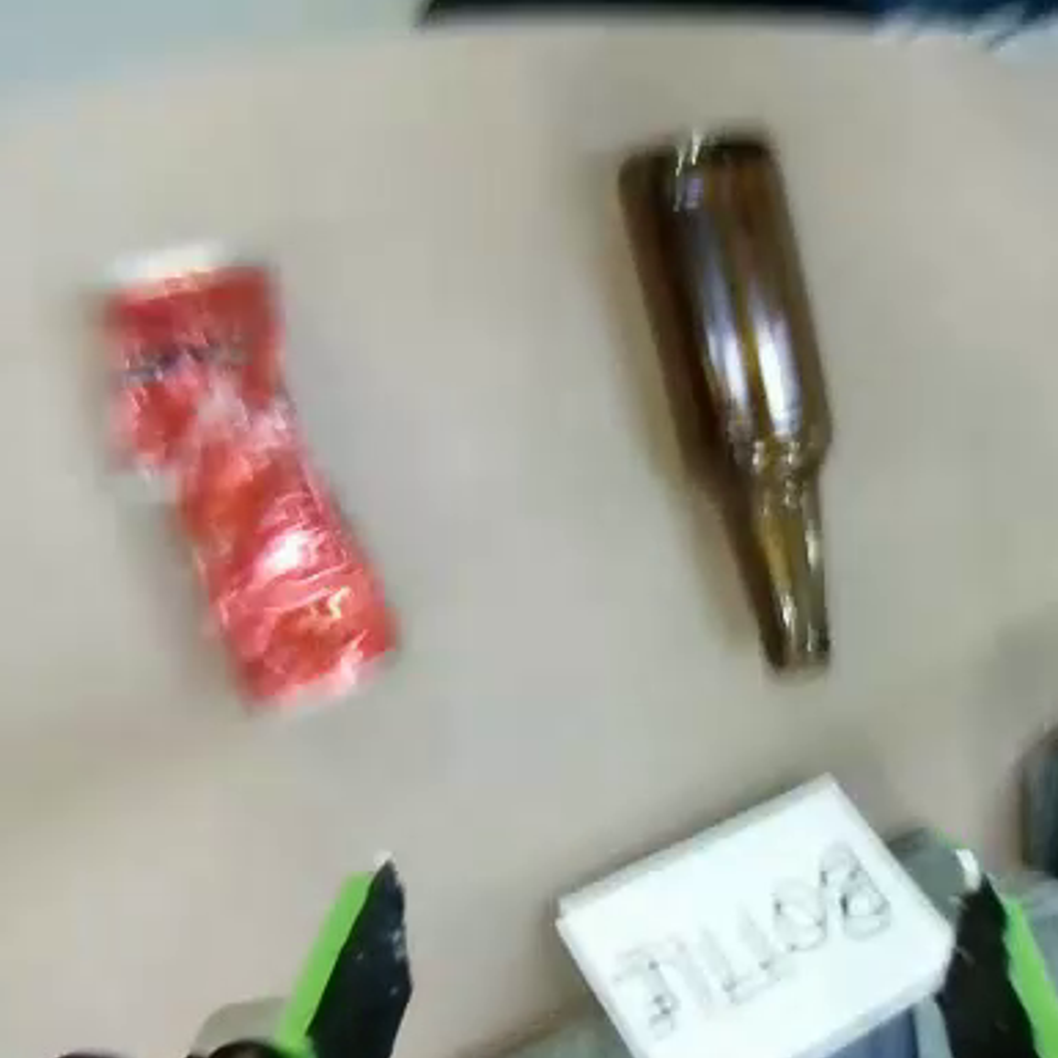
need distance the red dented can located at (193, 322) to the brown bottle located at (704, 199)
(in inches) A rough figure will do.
~6in
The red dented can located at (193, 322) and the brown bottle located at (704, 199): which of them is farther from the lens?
the brown bottle
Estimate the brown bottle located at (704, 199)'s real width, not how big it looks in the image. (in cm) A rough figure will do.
~5cm
